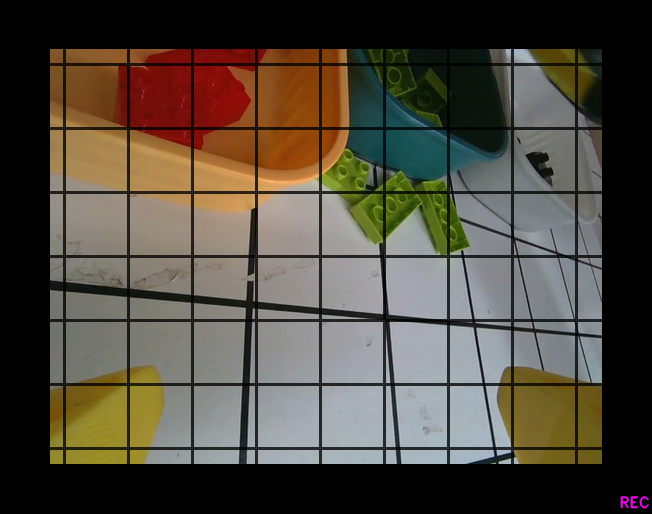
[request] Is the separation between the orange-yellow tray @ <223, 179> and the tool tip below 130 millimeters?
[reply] Yes.
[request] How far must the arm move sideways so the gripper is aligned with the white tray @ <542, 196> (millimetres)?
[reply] 195 millimeters to the right.
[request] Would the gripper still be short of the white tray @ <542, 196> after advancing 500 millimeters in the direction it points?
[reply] No.
